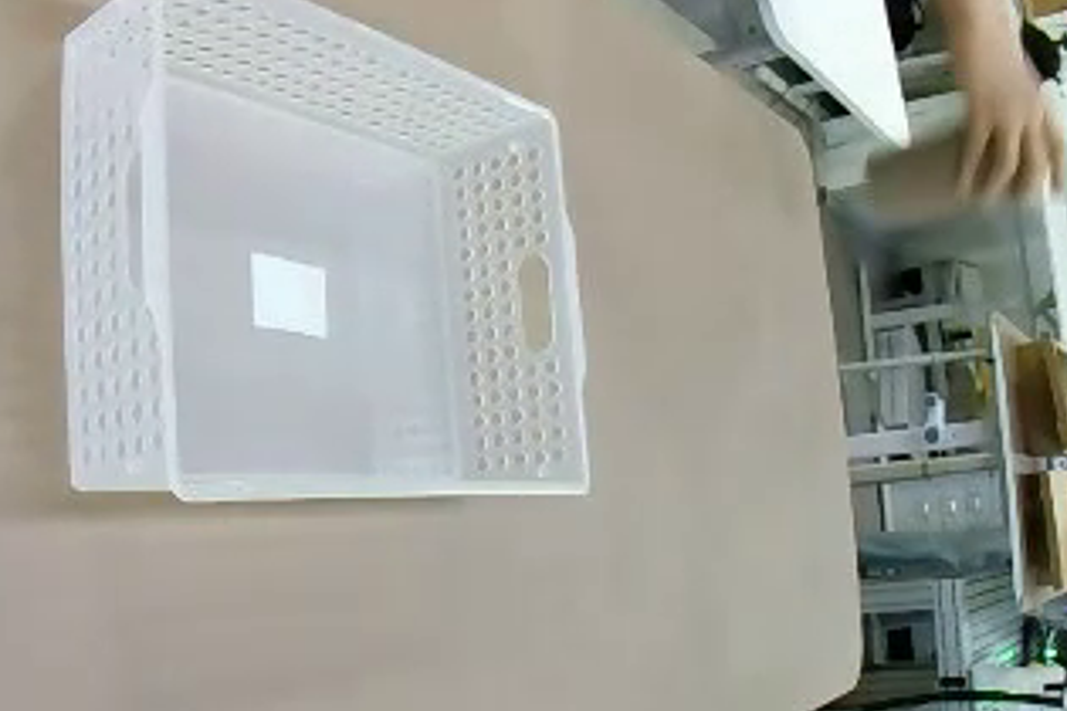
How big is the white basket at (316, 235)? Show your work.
True size ≈ 21.5 cm
Edges: (316, 4), (327, 499)
Size in pixels = √((327 - 316)² + (499 - 4)²) = 495 px
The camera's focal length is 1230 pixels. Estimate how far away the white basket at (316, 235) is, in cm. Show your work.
Distance = focal length · true size / size in pixels = 1230 · 21.5 / 495 = 53.4 cm
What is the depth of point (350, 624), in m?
0.588
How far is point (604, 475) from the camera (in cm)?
80.2
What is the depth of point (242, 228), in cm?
54.7
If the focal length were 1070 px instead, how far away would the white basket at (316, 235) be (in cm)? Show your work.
Distance = focal length · true size / size in pixels = 1070 · 21.5 / 495 = 46.5 cm
